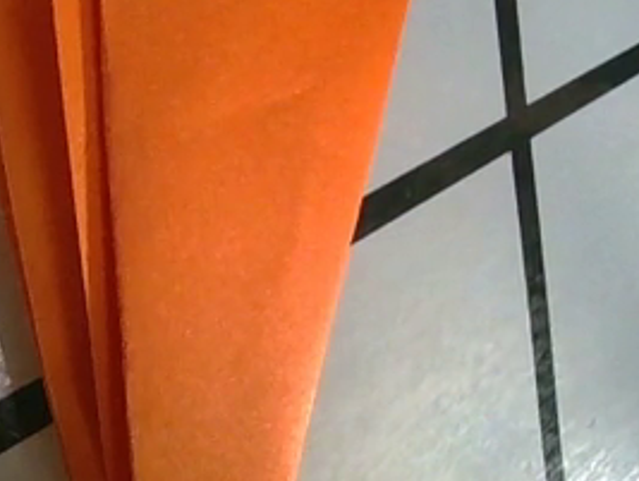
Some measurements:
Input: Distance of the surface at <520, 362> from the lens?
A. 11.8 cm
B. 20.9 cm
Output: A
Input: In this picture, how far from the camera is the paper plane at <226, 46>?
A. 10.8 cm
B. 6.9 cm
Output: B
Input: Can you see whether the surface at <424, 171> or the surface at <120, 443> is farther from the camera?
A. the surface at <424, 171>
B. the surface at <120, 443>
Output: A
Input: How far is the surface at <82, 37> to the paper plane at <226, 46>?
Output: 1.1 cm
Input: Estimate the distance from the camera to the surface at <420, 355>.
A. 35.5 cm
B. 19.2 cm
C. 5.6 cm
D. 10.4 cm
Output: D
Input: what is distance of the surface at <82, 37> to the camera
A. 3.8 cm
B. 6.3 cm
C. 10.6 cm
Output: B
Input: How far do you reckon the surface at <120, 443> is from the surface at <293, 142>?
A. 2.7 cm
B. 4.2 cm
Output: A
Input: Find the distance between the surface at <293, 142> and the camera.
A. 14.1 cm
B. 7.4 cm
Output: B
